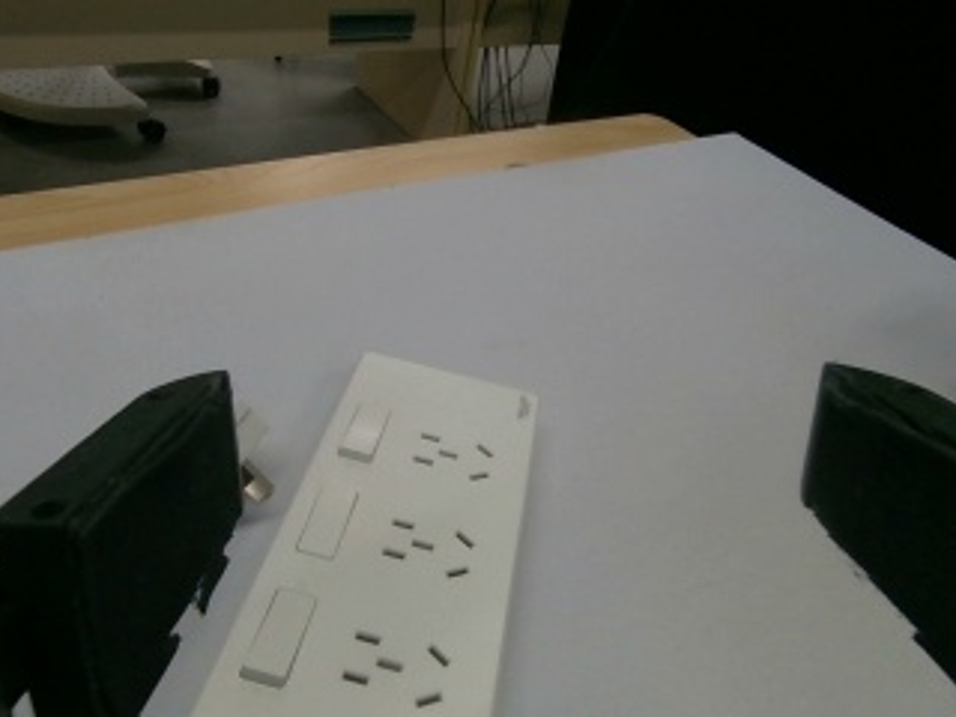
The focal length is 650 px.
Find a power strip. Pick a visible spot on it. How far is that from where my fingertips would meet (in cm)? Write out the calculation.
Where the fingertips would meet: pixel (513, 395), depth ≈ 11.2 cm
Power strip: pixel (368, 631), depth ≈ 20.6 cm
Forward = object depth − fingertip depth = 20.6 − 11.2 = 9.4 cm
Right of the fingertips ≈ -3.7 cm
Down from the fingertips ≈ 8.1 cm
Straight-line distance = √(forward² + right² + down²) = √(9.4² + (-3.7)² + 8.1²) = 12.9 cm
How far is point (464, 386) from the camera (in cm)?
29.5
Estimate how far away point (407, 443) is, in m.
0.265
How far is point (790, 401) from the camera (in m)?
0.362
